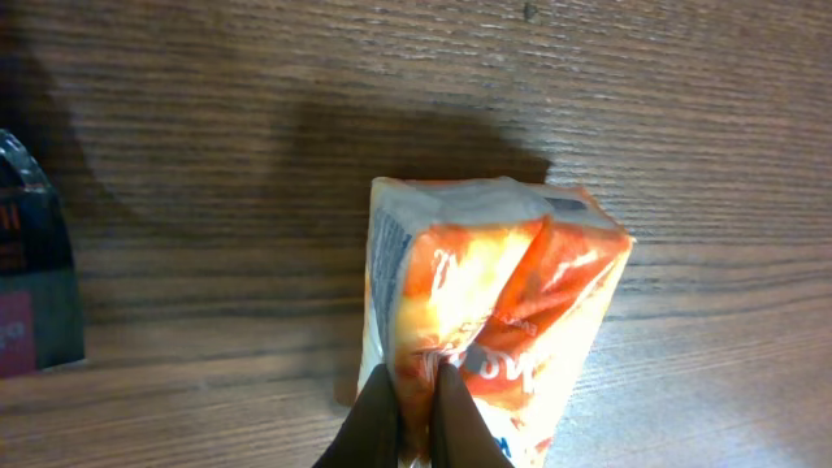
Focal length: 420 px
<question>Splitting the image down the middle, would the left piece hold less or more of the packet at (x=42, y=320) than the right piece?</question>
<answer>More</answer>
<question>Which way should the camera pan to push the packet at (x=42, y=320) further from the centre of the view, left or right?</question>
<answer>Right</answer>
